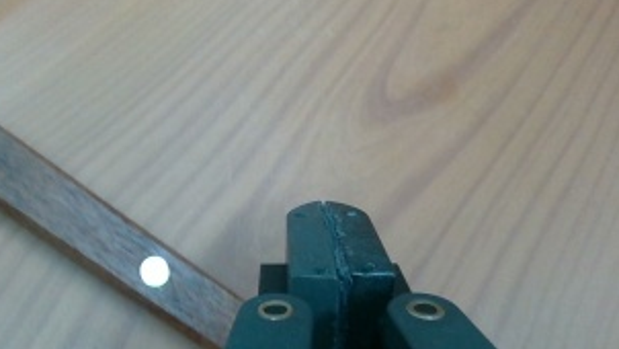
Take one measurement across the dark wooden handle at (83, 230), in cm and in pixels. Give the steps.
True size ≈ 1.4 cm
Edge pixels: (69, 253), (103, 202)
Size in pixels = √((103 - 69)² + (253 - 202)²) = 61 px
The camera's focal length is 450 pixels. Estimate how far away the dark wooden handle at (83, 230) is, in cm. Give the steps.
Depth = focal length · true size / size in pixels = 450 · 1.4 / 61 = 10.3 cm
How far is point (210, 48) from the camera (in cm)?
13.6
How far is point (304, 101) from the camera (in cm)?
13.4
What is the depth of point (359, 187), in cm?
12.7
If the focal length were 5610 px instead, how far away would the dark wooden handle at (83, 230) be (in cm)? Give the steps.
Depth = focal length · true size / size in pixels = 5610 · 1.4 / 61 = 128.8 cm
